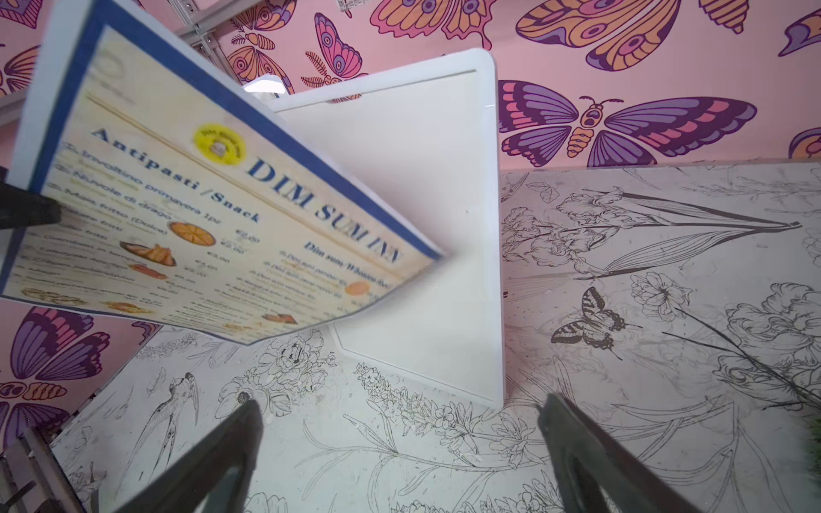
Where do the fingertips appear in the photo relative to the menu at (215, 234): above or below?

The fingertips appear below the menu at (215, 234) in the photo.

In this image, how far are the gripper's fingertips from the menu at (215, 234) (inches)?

The menu at (215, 234) is 5.9 in away.

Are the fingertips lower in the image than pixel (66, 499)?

No.

